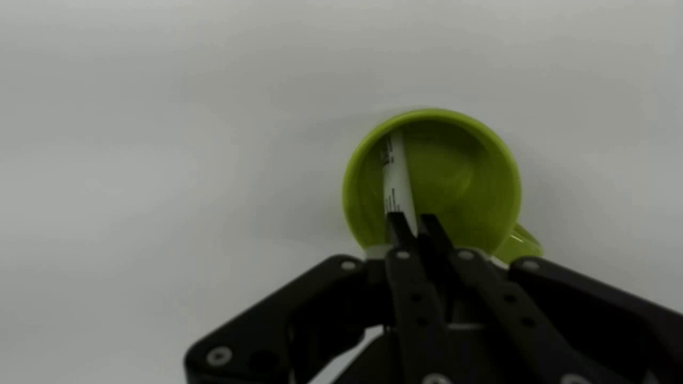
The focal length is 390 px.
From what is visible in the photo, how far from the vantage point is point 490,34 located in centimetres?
25.3

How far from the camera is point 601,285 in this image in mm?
112

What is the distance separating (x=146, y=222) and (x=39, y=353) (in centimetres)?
18.9

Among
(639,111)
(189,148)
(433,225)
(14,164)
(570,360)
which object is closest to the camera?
(570,360)

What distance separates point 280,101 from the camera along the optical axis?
28.1cm

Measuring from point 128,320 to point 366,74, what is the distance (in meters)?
0.297

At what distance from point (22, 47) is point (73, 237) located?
15.3cm

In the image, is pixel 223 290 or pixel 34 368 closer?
pixel 223 290

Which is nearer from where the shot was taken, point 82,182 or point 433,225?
point 433,225

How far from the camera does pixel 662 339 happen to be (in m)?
0.091

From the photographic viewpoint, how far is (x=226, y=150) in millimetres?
296

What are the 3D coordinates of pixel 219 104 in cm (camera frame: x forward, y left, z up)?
(28.7, 9.1, 6.6)

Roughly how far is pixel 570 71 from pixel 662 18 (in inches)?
2.25

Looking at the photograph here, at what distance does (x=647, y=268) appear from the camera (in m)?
0.281

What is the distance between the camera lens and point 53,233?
1.100 feet

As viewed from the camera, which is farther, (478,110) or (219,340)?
(478,110)

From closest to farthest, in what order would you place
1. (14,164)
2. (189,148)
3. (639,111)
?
1. (639,111)
2. (189,148)
3. (14,164)

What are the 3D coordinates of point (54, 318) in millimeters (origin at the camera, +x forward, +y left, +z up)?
(360, 266, -114)

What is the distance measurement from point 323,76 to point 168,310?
0.241m

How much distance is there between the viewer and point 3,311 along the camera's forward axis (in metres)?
0.365

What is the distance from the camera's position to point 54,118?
1.009ft

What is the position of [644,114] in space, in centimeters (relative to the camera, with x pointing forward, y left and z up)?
(25.4, -19.5, 5.2)
